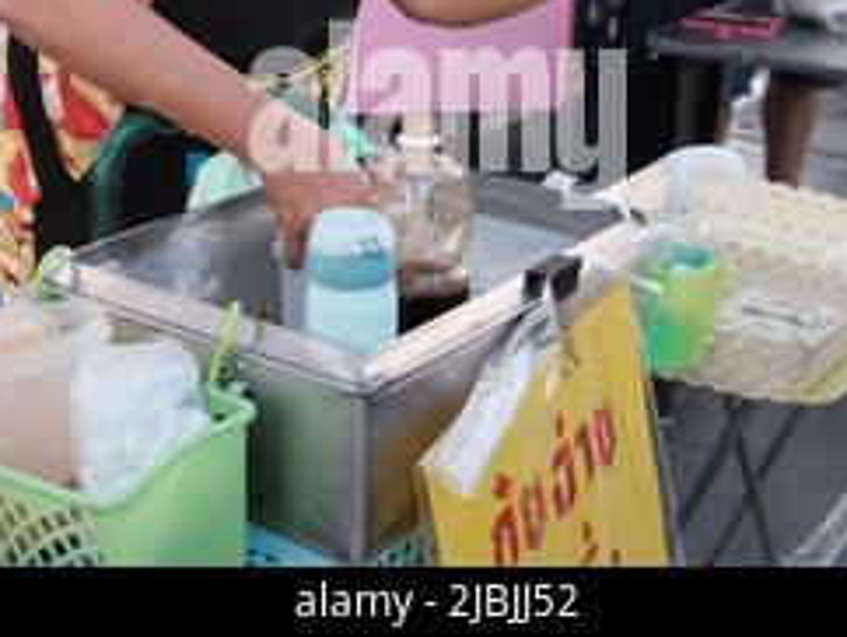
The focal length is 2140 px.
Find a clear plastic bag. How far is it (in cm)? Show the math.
Pixel: (495, 400)
Opposite edges: (446, 481), (554, 302)
Size in the image = sqrt((554 - 446)^2 + (481 - 302)^2) = 209 px
Real size ≈ 18.2 cm
Depth = focal length * real size / size in the image = 2140 * 18.2 / 209 = 186.4 cm
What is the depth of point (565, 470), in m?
1.96
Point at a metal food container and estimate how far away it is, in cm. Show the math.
Pixel: (323, 386)
Opposite edges: (50, 281), (484, 358)
Size in the image = sqrt((484 - 50)^2 + (358 - 281)^2) = 441 px
Real size ≈ 38.9 cm
Depth = focal length * real size / size in the image = 2140 * 38.9 / 441 = 188.8 cm
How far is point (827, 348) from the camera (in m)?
2.56
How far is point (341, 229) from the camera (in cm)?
191.0
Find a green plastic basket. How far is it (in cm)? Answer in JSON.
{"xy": [68, 516], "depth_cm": 173.3}
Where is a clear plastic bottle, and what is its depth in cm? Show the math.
Pixel: (428, 222)
Opposite edges: (418, 124), (435, 316)
Size in the image = sqrt((435 - 418)^2 + (316 - 124)^2) = 193 px
Real size ≈ 19.3 cm
Depth = focal length * real size / size in the image = 2140 * 19.3 / 193 = 214.0 cm
